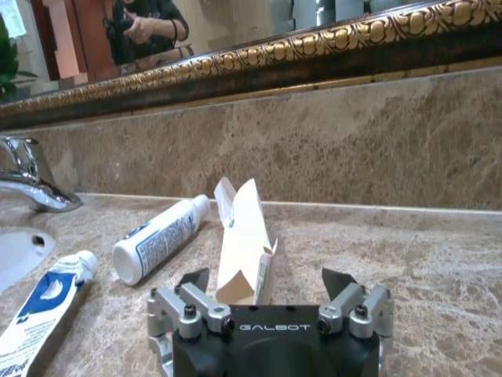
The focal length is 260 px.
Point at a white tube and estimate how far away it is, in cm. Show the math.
Position in the image: (161, 236)
Edges: (117, 271), (207, 197)
Size in pixels = √((207 − 117)² + (271 − 197)²) = 117 px
True size ≈ 13.8 cm
Distance = focal length × true size ÷ size in pixels = 260 × 13.8 ÷ 117 = 30.7 cm
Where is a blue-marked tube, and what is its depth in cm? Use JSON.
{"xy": [43, 306], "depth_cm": 22.3}
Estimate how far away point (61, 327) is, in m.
0.234
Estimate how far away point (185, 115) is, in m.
0.437
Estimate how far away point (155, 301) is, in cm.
15.1
